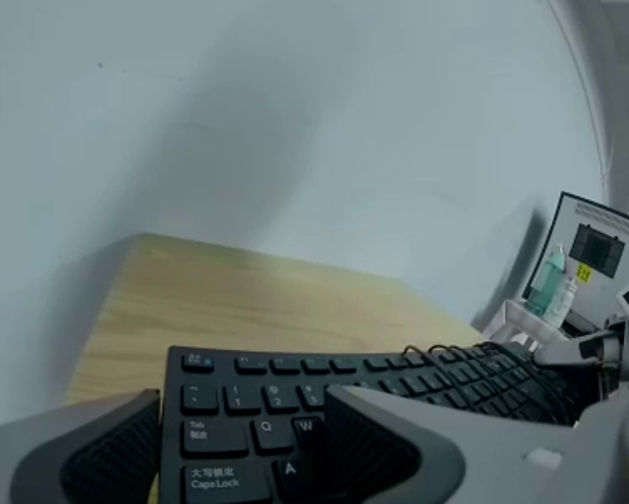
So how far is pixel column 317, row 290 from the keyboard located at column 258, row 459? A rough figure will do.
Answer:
Around 31 centimeters.
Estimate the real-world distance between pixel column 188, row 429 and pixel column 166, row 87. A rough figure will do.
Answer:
Around 41 centimeters.
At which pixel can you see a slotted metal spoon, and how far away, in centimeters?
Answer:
No slotted metal spoon visible.
